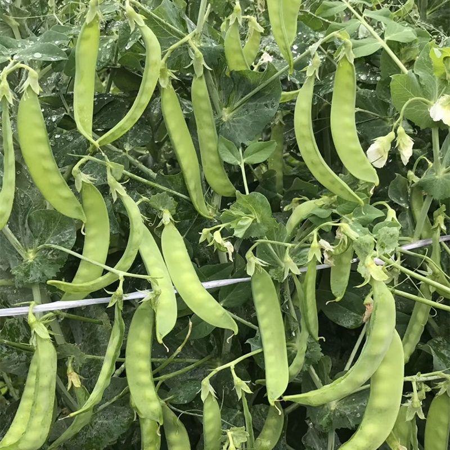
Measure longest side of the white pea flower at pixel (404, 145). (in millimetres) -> It comes to about 24 millimetres.
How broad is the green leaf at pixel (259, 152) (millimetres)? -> I'd estimate 13 millimetres.
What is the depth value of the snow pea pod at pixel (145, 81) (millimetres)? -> Roughly 458 millimetres from the viewpoint.
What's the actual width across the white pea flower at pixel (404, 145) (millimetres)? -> Probably around 11 millimetres.
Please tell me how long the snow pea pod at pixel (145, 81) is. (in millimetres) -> That's around 75 millimetres.
